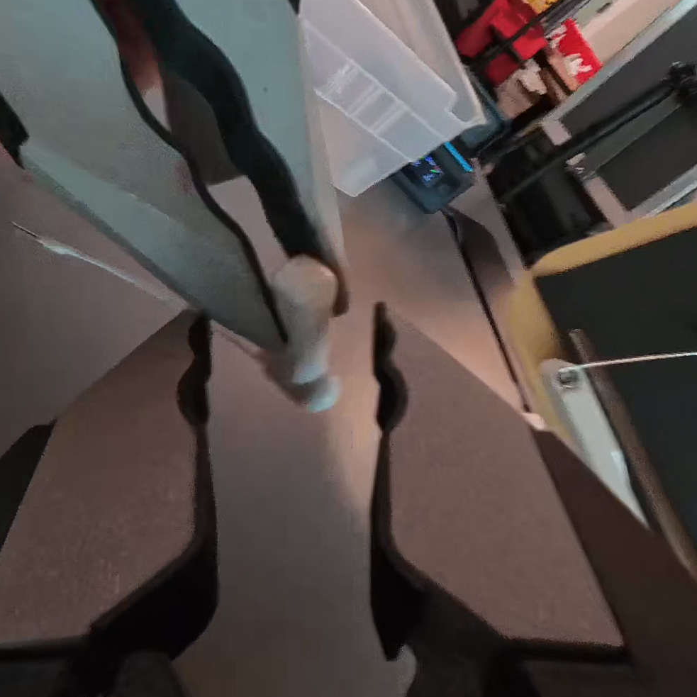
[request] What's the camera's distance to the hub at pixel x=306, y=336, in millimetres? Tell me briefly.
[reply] In this image, the depth of the hub at pixel x=306, y=336 is roughly 125 millimetres.
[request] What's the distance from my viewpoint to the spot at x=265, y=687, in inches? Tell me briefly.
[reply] From the lens, the spot at x=265, y=687 is about 7.7 inches away.
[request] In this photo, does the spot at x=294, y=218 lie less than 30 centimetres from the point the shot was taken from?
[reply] Yes.
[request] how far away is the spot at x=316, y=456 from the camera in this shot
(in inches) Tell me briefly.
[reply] Along the camera's viewing axis, the spot at x=316, y=456 is 10.6 inches out.
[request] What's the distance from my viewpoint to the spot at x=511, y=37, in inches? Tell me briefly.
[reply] The camera is separated from the spot at x=511, y=37 by 88.7 inches.
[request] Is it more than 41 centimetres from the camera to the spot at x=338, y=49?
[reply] No.
